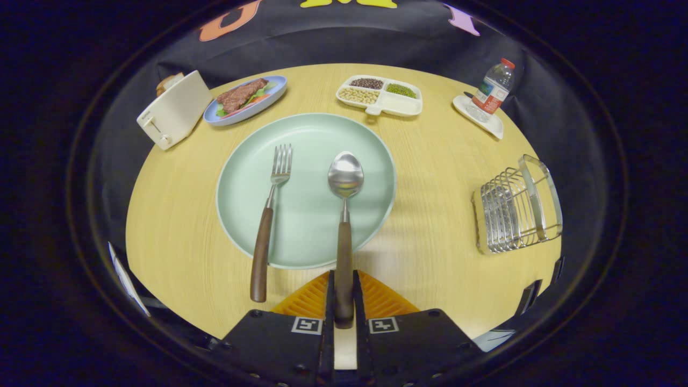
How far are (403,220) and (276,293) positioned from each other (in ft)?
0.55

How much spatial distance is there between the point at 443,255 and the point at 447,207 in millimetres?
68

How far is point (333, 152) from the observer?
214 millimetres

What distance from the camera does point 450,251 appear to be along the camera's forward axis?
16.5cm

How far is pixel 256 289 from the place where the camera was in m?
0.10

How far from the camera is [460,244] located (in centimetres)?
16.8

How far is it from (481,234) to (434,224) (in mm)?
68

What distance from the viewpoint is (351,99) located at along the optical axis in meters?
0.27

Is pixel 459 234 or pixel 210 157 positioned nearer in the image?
pixel 459 234

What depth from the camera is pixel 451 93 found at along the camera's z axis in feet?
1.10

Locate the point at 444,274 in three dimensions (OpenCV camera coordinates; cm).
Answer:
(10.7, 9.8, 15.4)

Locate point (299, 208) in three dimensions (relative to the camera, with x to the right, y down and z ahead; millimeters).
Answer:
(-54, 14, 183)

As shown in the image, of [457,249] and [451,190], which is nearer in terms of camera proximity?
[457,249]

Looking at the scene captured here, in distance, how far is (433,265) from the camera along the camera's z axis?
159 mm

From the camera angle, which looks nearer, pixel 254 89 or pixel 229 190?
pixel 229 190

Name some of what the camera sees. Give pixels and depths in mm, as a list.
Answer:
- spoon (344, 215): 166 mm
- wooden table (441, 215): 185 mm
- pale green plate (242, 226): 164 mm

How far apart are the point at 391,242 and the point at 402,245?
0.01 m

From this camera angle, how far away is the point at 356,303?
0.09 m
